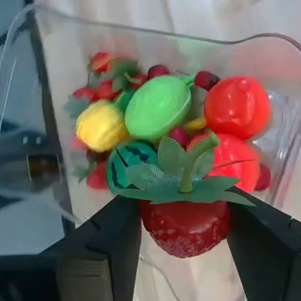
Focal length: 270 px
<question>How far must the fingertips go to be at the red strawberry at (184,225)? No need to be exact.</question>
<answer>2 cm.</answer>
